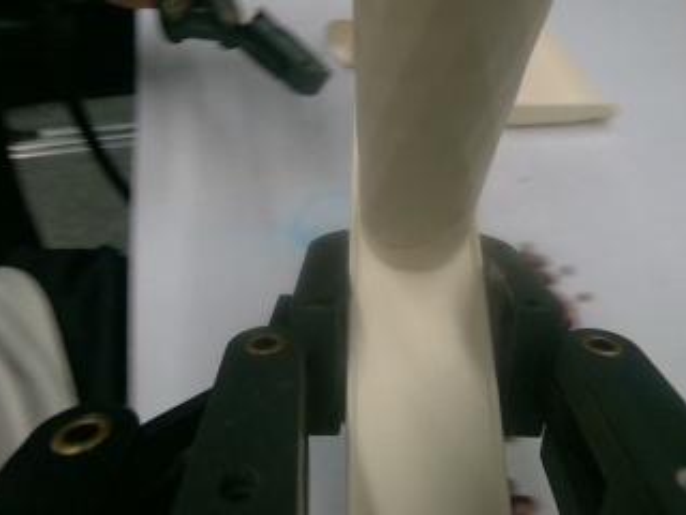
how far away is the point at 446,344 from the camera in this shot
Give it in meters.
Approx. 0.084 meters.

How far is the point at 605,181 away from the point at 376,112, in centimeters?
Approx. 25.2 centimeters.

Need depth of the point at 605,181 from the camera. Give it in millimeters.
Approx. 274 millimeters.

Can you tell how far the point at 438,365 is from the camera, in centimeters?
Approx. 8.2 centimeters.

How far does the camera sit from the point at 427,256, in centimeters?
Approx. 9.6 centimeters.

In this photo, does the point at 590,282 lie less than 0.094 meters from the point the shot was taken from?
No.

